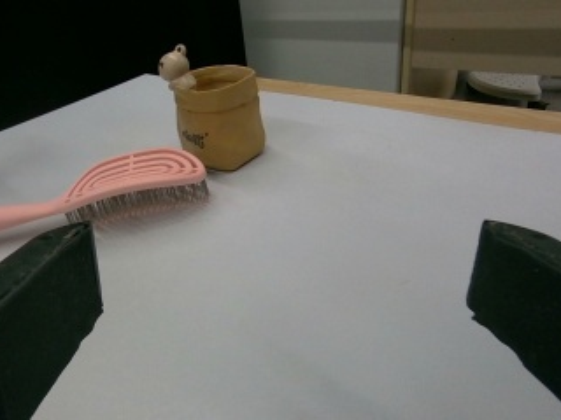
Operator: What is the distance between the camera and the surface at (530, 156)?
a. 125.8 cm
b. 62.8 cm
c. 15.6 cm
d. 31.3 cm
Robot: d
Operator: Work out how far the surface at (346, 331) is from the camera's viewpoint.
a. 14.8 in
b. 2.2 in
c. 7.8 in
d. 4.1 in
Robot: c
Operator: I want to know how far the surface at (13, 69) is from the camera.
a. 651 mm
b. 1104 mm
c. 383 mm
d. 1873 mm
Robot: b
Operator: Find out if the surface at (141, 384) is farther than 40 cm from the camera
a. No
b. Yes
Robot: a
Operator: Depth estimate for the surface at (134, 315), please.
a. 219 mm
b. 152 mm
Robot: a
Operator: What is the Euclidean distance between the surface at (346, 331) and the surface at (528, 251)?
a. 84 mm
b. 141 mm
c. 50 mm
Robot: b
